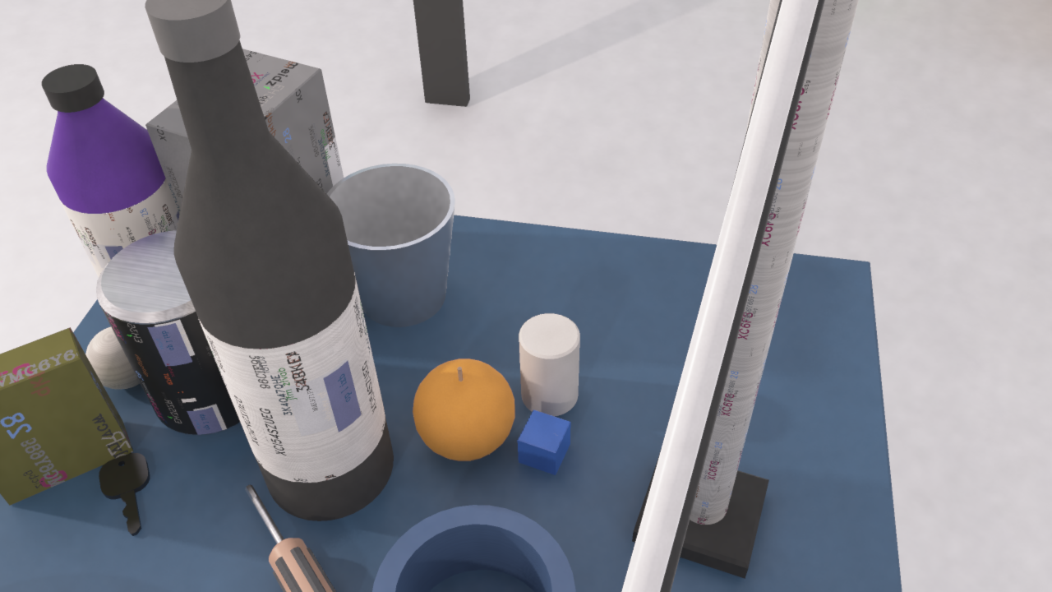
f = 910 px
Looking at the cup at pixel (394,219) and the cube at pixel (544,441), the camera sits closer to the cube.
From the viewpoint of this photo, the bottle at pixel (271,279) is 39.0 cm away.
Of the point at (294,20) and the key at pixel (126,484), the camera is farther from the point at (294,20).
Between the point at (320,70) and the point at (507,565), the object deeper in the scene is the point at (320,70).
The camera is separated from the point at (530,458) by 53.9 cm.
